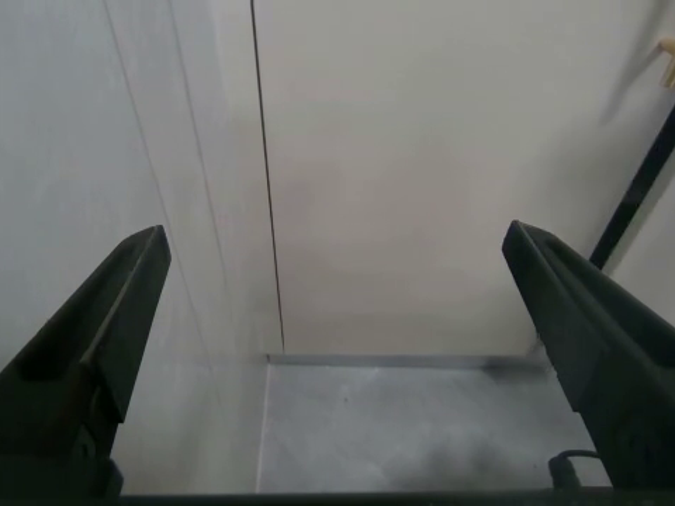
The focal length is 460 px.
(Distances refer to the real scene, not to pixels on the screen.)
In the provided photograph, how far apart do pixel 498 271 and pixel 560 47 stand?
32.6 cm

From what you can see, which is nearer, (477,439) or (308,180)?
(308,180)

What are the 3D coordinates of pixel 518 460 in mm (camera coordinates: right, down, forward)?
(279, 322, 726)

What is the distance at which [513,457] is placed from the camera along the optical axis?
0.729 metres

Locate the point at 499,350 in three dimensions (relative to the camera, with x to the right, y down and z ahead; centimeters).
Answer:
(28.1, 17.0, 81.7)

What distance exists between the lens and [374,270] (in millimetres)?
678

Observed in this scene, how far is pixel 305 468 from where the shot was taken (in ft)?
2.281

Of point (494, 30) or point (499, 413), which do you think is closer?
point (494, 30)

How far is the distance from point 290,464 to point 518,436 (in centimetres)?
36.7

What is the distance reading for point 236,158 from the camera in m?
0.526

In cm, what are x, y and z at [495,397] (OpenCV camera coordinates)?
(26.7, 24.5, 79.6)

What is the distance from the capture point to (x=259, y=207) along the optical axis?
58.0 centimetres

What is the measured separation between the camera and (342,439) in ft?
2.387

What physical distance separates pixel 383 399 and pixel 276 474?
21.2 centimetres

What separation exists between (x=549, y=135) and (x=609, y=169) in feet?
0.297

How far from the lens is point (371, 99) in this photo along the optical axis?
48.4 centimetres

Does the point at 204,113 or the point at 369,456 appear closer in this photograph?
the point at 204,113

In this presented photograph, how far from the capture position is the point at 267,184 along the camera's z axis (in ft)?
1.826

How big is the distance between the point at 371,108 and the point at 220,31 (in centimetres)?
17.0

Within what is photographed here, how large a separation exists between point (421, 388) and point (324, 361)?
0.567 feet

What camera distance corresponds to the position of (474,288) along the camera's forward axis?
717mm
